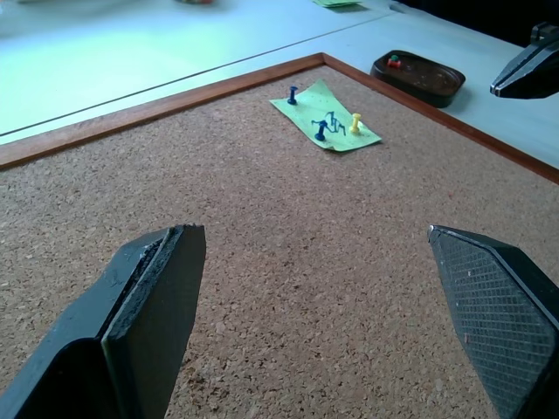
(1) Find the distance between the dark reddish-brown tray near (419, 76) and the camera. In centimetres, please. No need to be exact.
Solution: Roughly 34 cm.
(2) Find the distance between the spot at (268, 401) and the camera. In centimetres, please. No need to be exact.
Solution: Roughly 12 cm.
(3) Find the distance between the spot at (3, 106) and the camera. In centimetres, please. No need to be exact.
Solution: Roughly 21 cm.
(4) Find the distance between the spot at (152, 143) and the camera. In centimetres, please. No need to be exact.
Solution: Roughly 21 cm.
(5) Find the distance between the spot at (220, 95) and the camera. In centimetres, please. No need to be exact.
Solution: Roughly 26 cm.
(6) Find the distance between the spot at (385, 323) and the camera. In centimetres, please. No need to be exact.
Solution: Roughly 15 cm.
